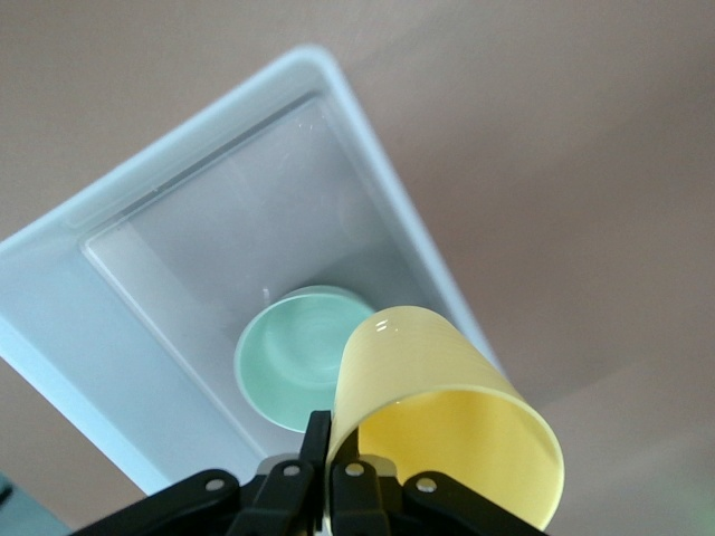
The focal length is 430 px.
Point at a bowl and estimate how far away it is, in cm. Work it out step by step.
Location: (285, 356)
Endpoints: (265, 418), (323, 286)
Apparent span = sqrt((323 - 265)**2 + (418 - 286)**2) = 144 px
Real span ~ 11.6 cm
Distance from the camera = focal length * real span / apparent span = 430 * 11.6 / 144 = 34.6 cm
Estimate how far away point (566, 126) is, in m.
0.30
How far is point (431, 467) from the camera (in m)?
0.20
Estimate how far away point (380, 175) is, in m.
0.31
